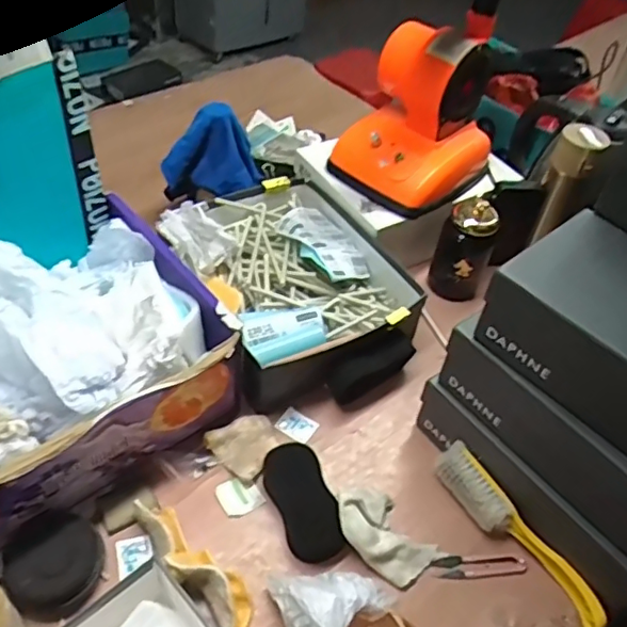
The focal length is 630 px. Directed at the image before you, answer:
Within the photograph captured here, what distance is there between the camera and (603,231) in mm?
609

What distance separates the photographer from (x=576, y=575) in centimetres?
64.6

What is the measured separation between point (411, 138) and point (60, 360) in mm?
554

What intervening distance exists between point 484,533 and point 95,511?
0.430 meters

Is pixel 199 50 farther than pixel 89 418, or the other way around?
pixel 199 50

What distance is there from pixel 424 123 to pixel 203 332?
429mm

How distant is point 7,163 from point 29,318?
18.9 cm

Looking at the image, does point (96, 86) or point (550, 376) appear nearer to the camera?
point (550, 376)

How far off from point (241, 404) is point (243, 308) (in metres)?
0.128

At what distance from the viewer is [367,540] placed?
0.647 metres

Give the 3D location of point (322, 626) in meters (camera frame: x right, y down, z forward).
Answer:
(0.008, 0.287, 0.573)

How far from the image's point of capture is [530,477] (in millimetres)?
653

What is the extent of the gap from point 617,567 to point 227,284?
1.803ft

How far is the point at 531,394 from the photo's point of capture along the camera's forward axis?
610mm

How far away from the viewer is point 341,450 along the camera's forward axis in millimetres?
756

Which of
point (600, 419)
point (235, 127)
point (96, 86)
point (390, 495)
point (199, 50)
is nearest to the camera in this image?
point (600, 419)

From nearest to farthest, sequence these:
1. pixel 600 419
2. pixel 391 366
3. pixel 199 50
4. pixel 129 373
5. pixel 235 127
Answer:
pixel 600 419
pixel 129 373
pixel 391 366
pixel 235 127
pixel 199 50

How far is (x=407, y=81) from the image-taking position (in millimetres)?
878

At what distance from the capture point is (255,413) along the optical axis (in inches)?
30.82

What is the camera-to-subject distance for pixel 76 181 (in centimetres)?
75.1

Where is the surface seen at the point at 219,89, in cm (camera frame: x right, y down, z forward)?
(-19.3, -46.0, 128.1)

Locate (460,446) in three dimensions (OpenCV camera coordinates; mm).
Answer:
(170, 154, 724)

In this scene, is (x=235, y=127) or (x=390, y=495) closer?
(x=390, y=495)
